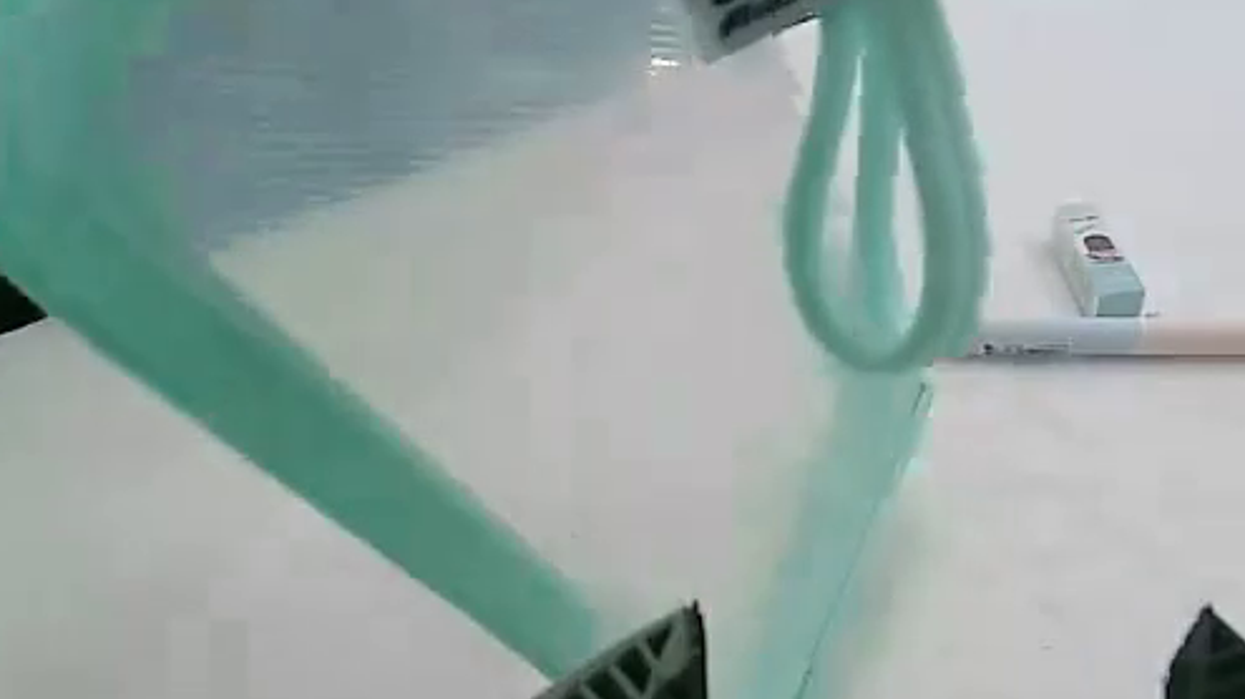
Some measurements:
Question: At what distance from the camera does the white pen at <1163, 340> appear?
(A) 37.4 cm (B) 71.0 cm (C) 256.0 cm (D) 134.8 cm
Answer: (A) 37.4 cm

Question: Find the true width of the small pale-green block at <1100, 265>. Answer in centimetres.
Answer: 2.2 cm

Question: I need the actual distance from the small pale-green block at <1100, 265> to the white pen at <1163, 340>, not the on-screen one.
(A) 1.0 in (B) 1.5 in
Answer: (B) 1.5 in

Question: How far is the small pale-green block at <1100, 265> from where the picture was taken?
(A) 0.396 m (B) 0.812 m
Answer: (A) 0.396 m

